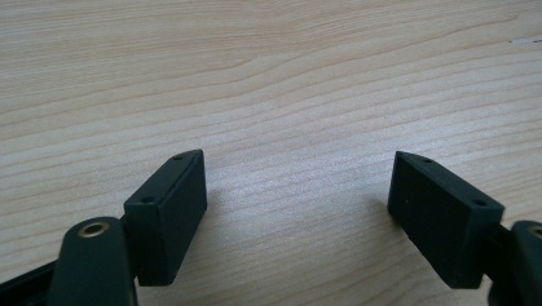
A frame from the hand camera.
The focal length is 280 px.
**the spot at pixel (111, 89) further than 20 centimeters from cam
(yes/no)**
no

**Please tell me whether the spot at pixel (109, 26) or the spot at pixel (168, 207) is farther from the camera.**
spot at pixel (109, 26)

**What is the depth value of the spot at pixel (42, 20) in centimetres?**
16.1

**Looking at this photo, would you say the spot at pixel (481, 39) is nearer to the camera than the spot at pixel (528, 101)? (yes/no)**
no

**So how far away from us is the spot at pixel (305, 155) in this picture in centimetres?**
12.0

**Estimate the real-world distance between the spot at pixel (528, 101) and the spot at pixel (42, 20). [centimetres]**
26.2

